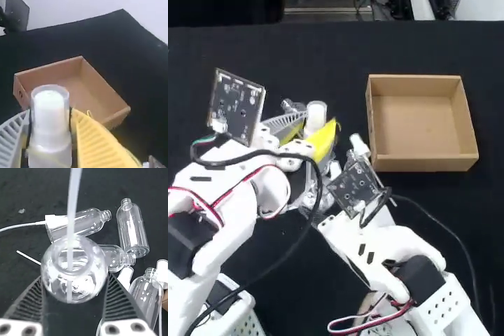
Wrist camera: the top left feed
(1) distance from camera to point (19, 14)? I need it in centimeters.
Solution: 132.7 centimeters
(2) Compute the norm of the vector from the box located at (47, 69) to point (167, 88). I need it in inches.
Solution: 11.8 inches
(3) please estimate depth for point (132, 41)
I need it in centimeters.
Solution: 68.9 centimeters
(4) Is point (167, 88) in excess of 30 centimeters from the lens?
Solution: yes
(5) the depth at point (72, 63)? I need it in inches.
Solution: 19.7 inches
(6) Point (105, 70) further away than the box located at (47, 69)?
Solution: yes
